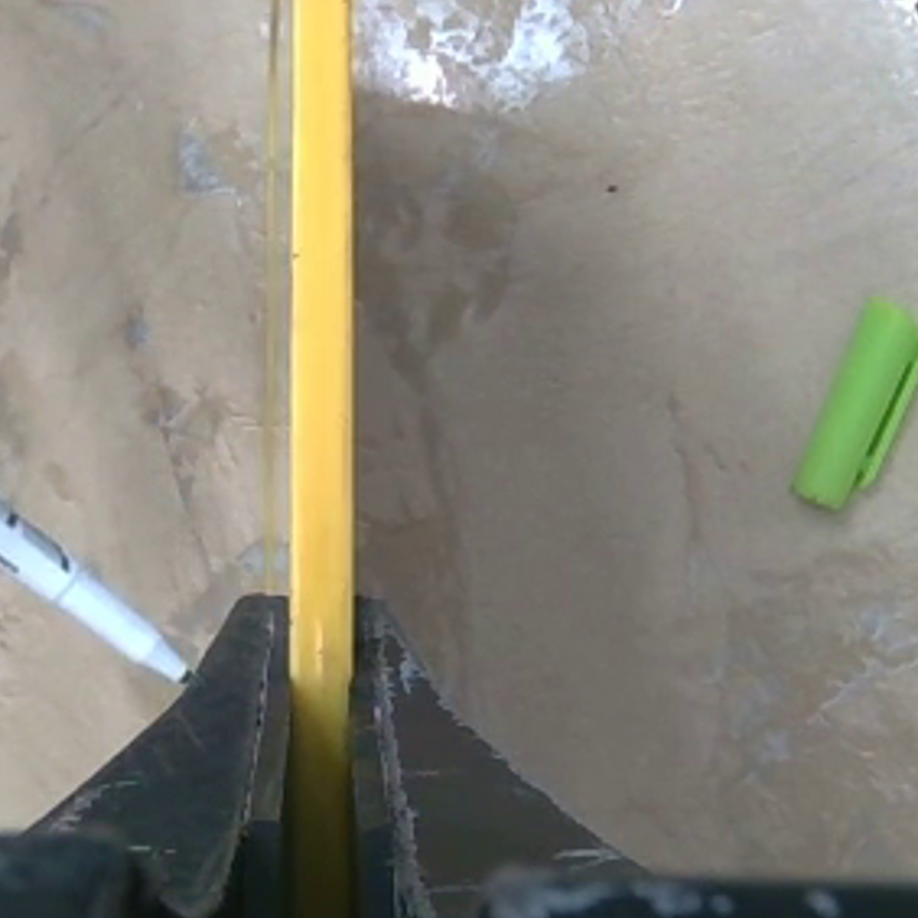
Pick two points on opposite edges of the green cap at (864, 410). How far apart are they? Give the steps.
Real size ≈ 4.2 cm
Edge pixels: (823, 510), (905, 312)
Apparent size = √((905 − 823)² + (510 − 312)²) = 214 px
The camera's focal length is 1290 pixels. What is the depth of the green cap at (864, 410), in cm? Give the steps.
Distance from the camera = focal length × real size ÷ apparent size = 1290 × 4.2 ÷ 214 = 25.3 cm
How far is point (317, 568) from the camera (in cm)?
11.4
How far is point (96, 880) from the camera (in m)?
0.04
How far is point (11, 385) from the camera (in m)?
0.38
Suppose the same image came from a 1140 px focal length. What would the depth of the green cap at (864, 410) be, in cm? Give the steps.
Distance from the camera = focal length × real size ÷ apparent size = 1140 × 4.2 ÷ 214 = 22.4 cm
